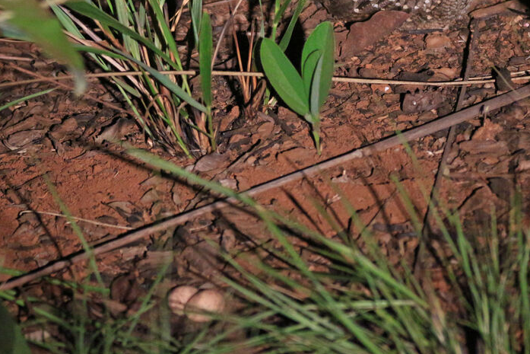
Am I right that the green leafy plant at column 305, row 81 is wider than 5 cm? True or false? true
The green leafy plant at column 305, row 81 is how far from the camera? Looks like 95.4 cm.
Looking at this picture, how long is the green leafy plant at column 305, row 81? It comes to about 12.2 cm.
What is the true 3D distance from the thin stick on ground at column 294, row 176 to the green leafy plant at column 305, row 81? ~9.6 cm
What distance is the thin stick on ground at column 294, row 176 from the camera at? Around 94.0 cm.
